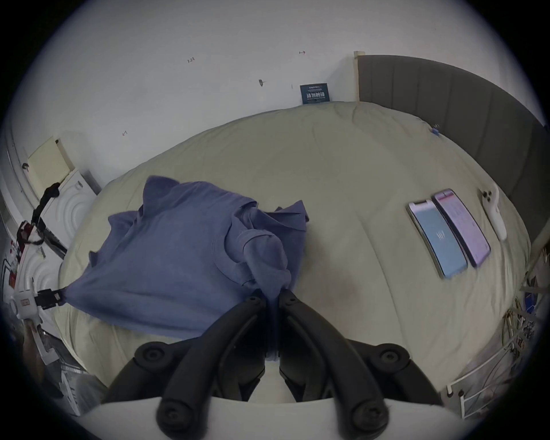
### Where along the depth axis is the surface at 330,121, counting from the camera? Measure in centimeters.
approx. 47.6 centimetres

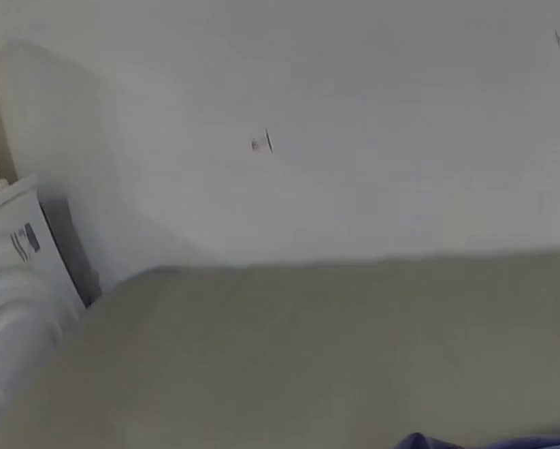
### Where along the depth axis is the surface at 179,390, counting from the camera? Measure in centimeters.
approx. 51.2 centimetres

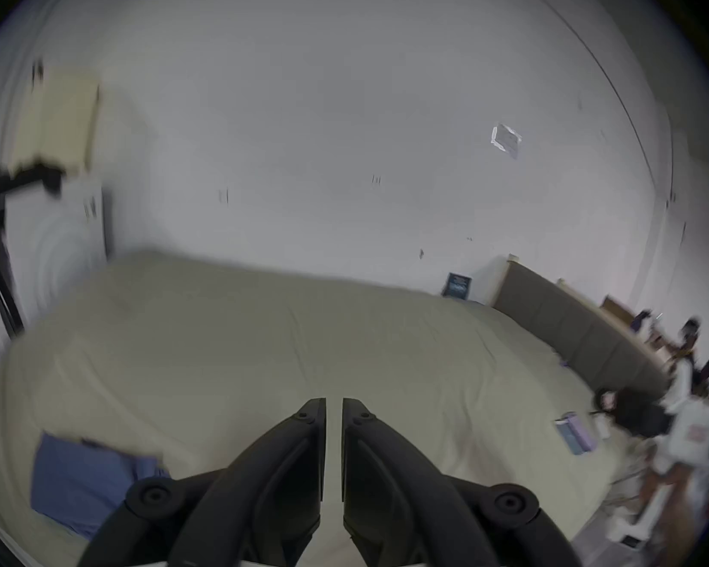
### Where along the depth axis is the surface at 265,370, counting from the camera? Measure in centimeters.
approx. 49.3 centimetres

